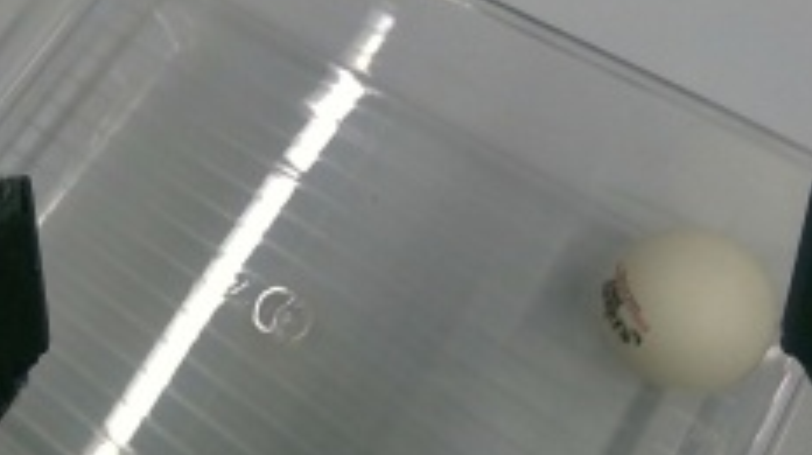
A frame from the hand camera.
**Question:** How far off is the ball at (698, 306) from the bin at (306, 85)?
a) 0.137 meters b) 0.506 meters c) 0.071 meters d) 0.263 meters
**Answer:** a) 0.137 meters

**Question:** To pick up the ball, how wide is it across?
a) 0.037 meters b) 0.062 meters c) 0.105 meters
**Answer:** a) 0.037 meters

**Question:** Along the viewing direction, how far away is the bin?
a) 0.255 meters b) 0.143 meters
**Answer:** a) 0.255 meters

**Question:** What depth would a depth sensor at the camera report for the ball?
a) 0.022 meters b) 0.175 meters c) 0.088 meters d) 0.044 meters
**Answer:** b) 0.175 meters

